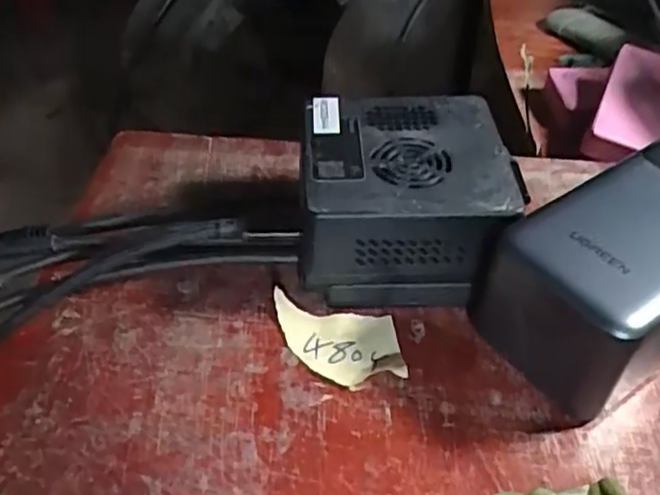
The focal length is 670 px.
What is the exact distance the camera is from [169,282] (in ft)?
0.873

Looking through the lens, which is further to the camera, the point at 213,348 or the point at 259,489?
the point at 213,348

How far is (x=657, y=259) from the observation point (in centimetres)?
21.5

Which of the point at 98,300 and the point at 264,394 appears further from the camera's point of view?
the point at 98,300

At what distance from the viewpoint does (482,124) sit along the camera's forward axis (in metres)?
0.265

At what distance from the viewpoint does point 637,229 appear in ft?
0.720

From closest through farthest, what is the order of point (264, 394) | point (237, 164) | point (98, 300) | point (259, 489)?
point (259, 489) < point (264, 394) < point (98, 300) < point (237, 164)

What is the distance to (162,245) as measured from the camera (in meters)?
0.271

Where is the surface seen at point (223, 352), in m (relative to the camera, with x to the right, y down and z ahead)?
(-0.039, 0.038, 0.245)

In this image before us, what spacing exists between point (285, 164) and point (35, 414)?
0.158 metres

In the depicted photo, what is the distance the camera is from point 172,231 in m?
0.273

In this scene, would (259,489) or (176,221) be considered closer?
(259,489)

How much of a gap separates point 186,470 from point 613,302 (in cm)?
14.1

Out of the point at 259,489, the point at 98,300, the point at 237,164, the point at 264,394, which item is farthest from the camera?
the point at 237,164

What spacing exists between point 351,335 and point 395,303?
24mm

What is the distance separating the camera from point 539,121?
388 mm

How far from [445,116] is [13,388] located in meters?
0.191

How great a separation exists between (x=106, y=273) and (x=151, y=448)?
0.081 m

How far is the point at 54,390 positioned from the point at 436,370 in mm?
135

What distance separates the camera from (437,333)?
25.5 centimetres

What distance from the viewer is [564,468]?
0.218 meters

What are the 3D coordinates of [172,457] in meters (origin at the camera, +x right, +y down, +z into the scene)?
(-0.051, 0.067, 0.215)

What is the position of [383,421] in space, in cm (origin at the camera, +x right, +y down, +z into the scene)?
(1.8, 5.8, 22.7)
